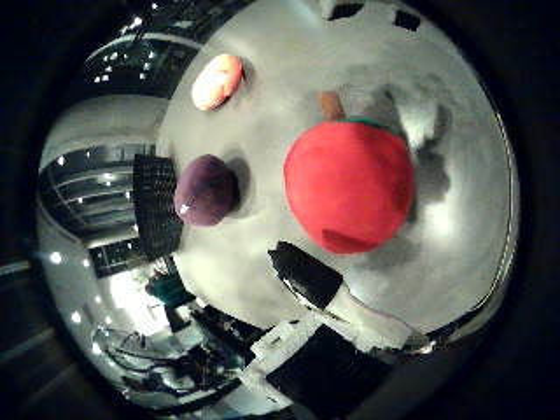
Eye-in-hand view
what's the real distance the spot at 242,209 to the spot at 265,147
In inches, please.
3.4 inches
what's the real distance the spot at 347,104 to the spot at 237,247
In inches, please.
9.1 inches
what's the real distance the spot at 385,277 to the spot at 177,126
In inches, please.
23.7 inches
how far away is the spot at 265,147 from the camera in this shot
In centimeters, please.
It's 14.5 centimeters away.
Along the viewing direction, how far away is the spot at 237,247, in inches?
7.9 inches from the camera.
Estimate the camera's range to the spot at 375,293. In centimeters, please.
I'd estimate 9.5 centimeters.
